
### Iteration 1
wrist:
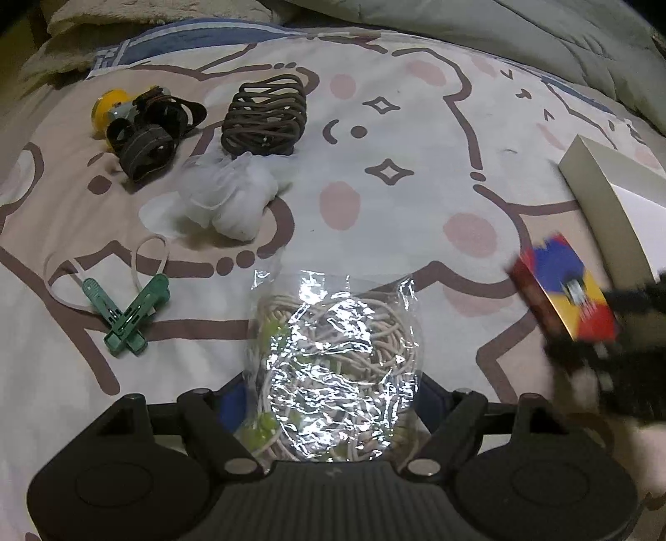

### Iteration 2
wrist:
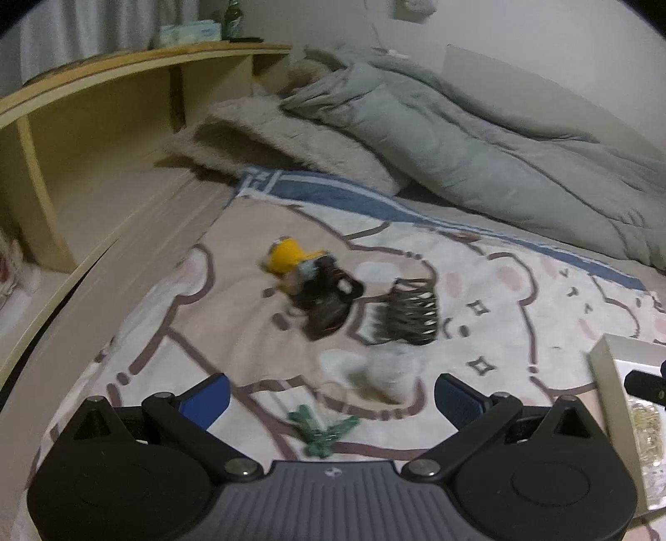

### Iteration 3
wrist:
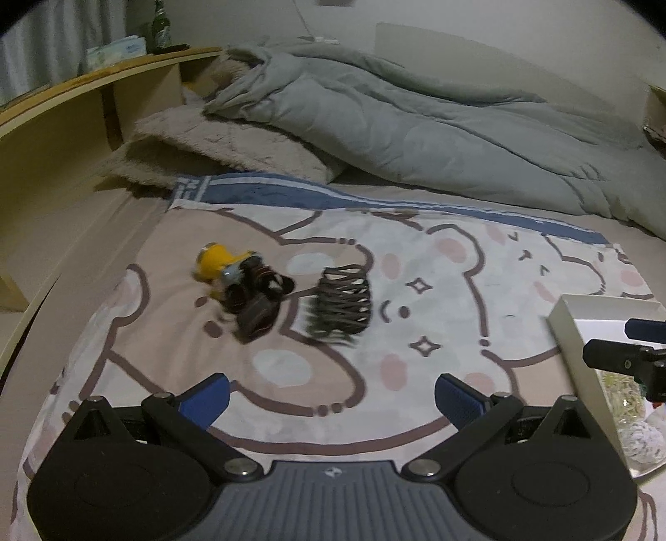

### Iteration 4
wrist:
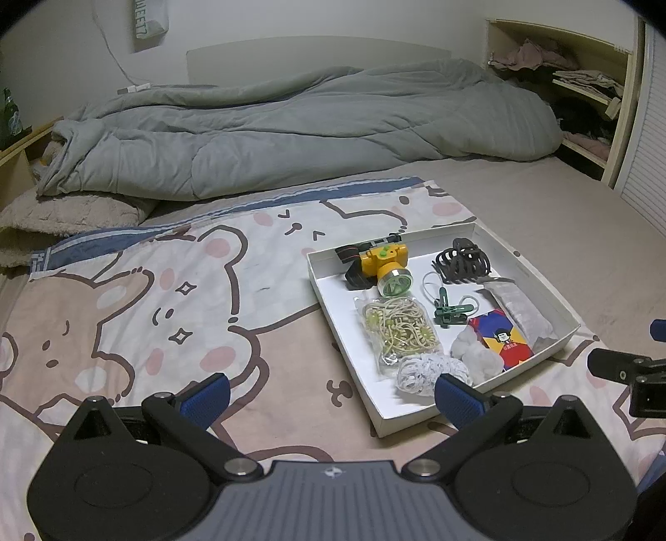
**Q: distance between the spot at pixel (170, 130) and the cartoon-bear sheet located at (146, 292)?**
Approximately 20 in.

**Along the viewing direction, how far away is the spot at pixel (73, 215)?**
Approximately 19 in.

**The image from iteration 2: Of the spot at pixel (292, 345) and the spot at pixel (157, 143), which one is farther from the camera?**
The spot at pixel (157, 143).

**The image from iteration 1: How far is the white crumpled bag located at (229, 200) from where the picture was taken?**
Approximately 6 in.

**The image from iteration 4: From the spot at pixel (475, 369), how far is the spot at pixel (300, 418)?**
Approximately 8 in.

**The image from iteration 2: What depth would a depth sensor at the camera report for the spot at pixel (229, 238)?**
Approximately 16 in.

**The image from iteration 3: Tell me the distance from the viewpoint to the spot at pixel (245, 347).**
Approximately 13 in.

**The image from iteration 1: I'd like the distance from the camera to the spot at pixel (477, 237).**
Approximately 8 in.

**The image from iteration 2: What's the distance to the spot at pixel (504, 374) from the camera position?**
Approximately 13 in.

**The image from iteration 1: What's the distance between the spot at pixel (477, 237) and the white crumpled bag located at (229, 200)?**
Approximately 7 in.

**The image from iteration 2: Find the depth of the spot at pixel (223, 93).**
Approximately 29 in.

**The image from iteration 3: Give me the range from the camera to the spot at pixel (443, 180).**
Approximately 24 in.

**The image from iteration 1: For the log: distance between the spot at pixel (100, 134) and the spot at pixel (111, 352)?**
Approximately 10 in.

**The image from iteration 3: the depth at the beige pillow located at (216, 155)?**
Approximately 19 in.

